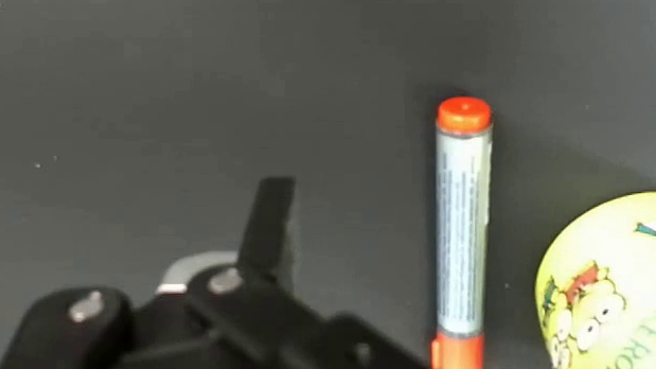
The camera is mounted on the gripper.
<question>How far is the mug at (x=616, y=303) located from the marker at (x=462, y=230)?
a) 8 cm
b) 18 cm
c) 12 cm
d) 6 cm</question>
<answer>d</answer>
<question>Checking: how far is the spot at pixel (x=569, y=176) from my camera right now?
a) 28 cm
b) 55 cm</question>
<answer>a</answer>
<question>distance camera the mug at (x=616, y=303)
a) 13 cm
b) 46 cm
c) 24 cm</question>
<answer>c</answer>
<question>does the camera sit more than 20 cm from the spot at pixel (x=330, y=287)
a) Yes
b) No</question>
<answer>a</answer>
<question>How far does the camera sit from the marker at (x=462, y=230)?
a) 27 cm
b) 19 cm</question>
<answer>a</answer>
